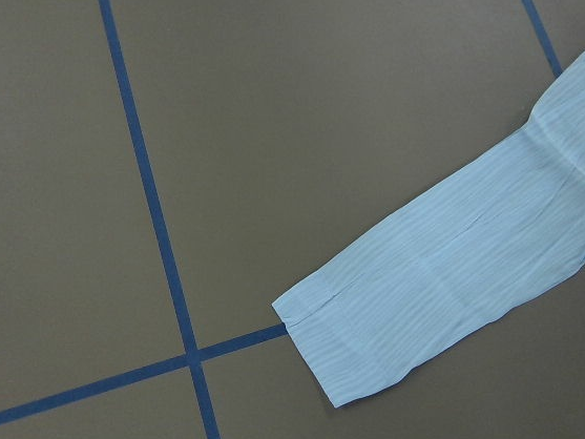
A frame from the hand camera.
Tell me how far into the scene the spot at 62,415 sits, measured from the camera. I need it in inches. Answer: 15.5 inches
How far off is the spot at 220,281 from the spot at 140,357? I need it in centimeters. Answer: 8.7 centimeters
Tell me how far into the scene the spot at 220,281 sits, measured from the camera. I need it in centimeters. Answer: 41.5 centimeters
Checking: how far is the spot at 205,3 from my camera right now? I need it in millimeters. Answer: 463 millimeters
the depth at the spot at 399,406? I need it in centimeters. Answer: 39.9 centimeters
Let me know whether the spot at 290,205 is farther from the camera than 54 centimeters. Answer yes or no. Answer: no
